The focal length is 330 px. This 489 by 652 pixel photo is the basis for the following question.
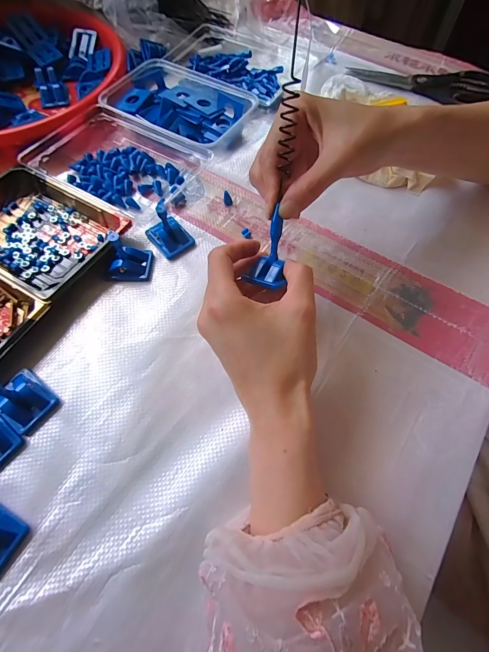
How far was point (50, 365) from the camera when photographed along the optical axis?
0.290 meters

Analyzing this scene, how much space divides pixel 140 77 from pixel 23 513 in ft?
1.579

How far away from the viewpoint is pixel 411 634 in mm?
164

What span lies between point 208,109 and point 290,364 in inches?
14.24

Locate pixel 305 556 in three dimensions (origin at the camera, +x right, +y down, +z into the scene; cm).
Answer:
(3.0, 10.9, 16.0)

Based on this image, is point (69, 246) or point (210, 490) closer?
point (210, 490)

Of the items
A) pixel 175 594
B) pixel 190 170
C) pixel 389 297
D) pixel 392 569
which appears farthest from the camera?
pixel 190 170

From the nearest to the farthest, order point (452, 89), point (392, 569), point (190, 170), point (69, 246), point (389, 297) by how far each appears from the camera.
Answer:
point (392, 569) < point (389, 297) < point (69, 246) < point (190, 170) < point (452, 89)

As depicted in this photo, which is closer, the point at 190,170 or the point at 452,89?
the point at 190,170

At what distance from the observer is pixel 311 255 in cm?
32.1

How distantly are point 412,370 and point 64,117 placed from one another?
0.463 meters

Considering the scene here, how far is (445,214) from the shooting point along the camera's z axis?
13.61 inches

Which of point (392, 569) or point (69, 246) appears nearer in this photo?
point (392, 569)

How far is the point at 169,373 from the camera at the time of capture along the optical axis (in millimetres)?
278

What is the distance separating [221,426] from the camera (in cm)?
26.0

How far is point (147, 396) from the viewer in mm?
272

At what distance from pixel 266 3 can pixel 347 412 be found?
2.155 ft

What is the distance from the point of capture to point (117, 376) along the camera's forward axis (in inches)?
10.99

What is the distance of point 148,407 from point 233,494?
9.2 centimetres

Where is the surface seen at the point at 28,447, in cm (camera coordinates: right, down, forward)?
(-16.3, 9.0, 26.3)

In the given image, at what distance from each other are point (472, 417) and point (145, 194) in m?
0.386

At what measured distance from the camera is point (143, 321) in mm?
300

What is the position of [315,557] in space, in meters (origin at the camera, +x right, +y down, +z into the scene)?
(0.034, 0.109, 0.160)
